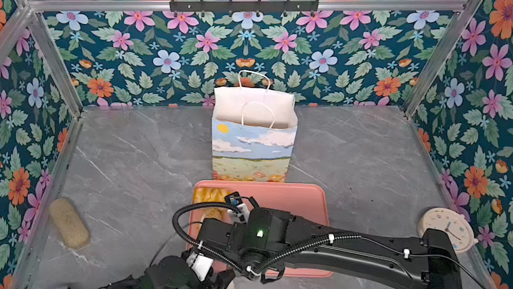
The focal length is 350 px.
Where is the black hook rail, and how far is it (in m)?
(175, 6), 0.936 m
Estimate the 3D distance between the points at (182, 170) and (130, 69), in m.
0.38
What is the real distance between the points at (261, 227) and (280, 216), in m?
0.03
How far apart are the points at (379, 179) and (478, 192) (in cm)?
24.8
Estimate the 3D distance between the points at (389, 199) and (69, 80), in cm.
108.1
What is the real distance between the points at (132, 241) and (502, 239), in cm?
94.5
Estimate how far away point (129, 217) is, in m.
0.98
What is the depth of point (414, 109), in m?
1.25
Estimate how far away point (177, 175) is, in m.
1.07
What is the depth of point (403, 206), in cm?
99.1
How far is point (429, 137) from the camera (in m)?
1.17
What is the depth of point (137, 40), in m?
1.06
